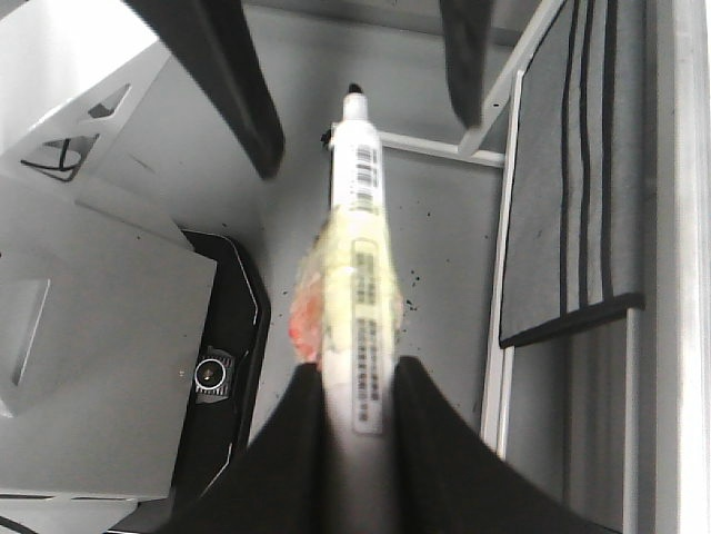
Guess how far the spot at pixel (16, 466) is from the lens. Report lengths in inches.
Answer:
21.0
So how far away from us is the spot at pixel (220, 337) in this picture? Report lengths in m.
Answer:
0.945
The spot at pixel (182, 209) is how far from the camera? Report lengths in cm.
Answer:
115.8
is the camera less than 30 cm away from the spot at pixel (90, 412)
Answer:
no
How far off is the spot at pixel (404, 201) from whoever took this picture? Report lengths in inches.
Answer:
46.9
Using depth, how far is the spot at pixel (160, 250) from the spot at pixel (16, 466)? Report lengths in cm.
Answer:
30.8
